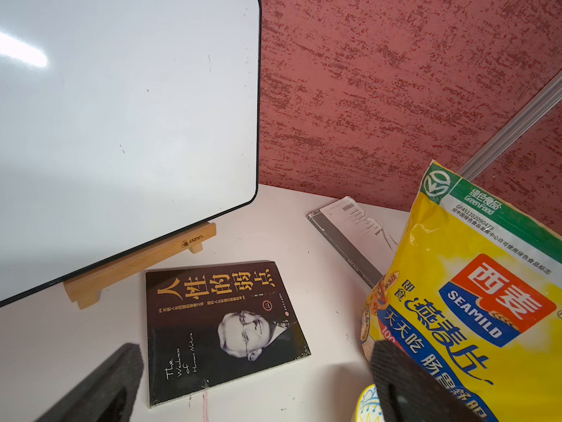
Q: If the gripper moves 4 in in the direction it points, is it still short of the bag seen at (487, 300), or not?
A: yes
Q: so is the bag left of the tool tip or what
A: no
